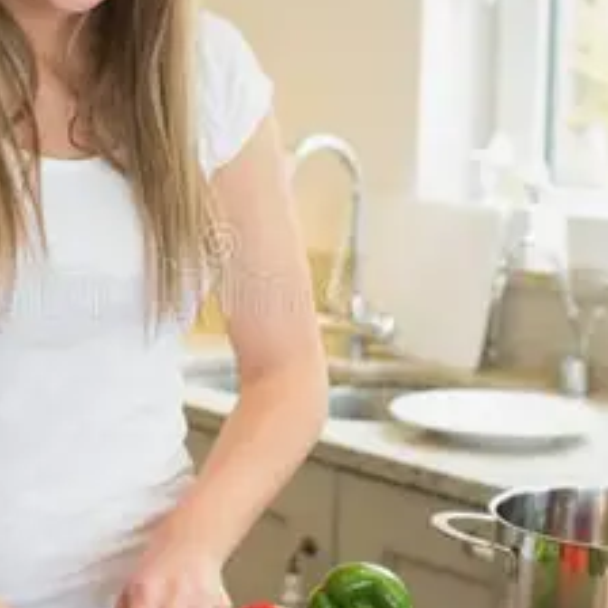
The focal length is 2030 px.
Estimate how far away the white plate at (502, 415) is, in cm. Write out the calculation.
Edge pixels: (390, 419), (592, 419)
Real span: about 28.5 cm
Span in pixels = 592 - 390 = 202 px
Distance from the camera = focal length * real span / span in pixels = 2030 * 28.5 / 202 = 286.4 cm
